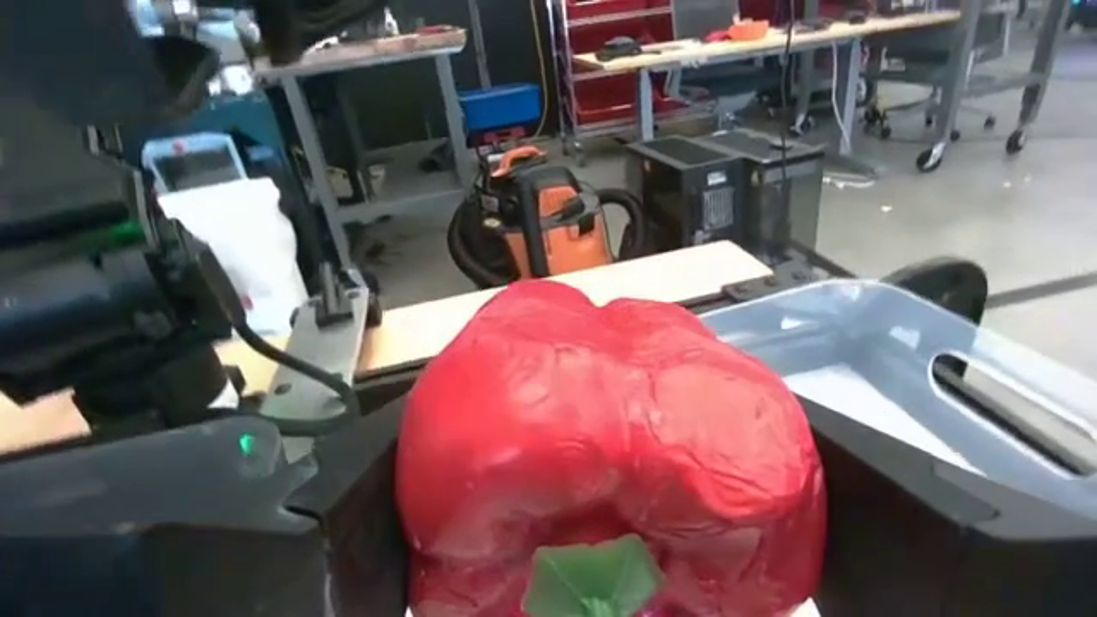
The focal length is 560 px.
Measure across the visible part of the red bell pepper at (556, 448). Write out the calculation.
Actual size: about 5.7 cm
Endpoints: (398, 448), (816, 448)
Apparent size = 816 - 398 = 418 px
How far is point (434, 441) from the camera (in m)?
0.072
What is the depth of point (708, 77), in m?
3.242
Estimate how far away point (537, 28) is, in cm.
353.0
